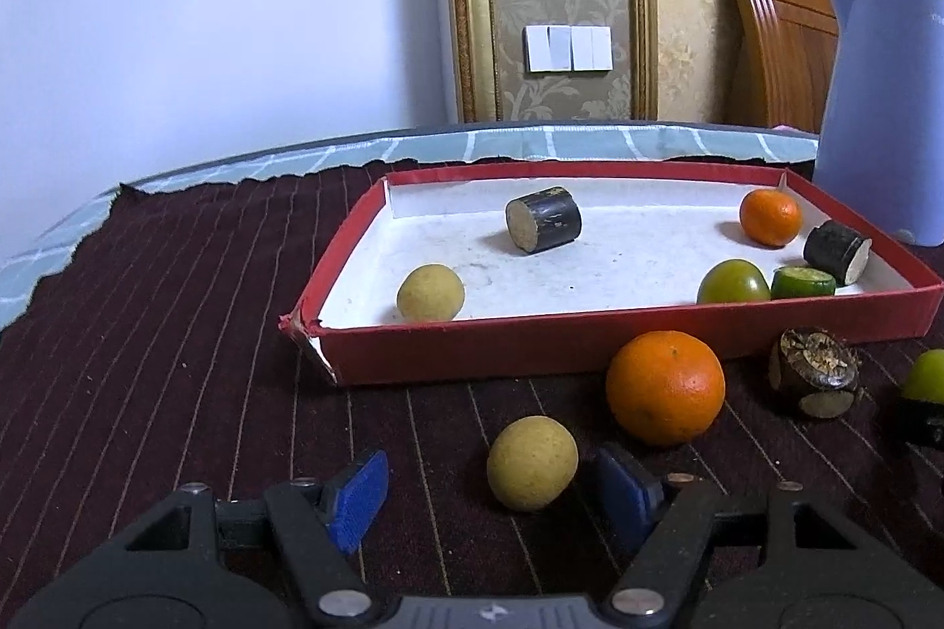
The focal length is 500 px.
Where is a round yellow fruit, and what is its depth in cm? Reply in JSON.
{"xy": [531, 471], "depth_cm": 14.3}
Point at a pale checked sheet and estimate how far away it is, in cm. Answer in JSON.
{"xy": [563, 142], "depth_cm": 51.8}
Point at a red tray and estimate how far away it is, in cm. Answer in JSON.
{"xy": [542, 346], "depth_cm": 18.7}
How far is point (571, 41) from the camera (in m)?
0.795
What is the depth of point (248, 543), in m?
0.088
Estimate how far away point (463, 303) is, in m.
0.231
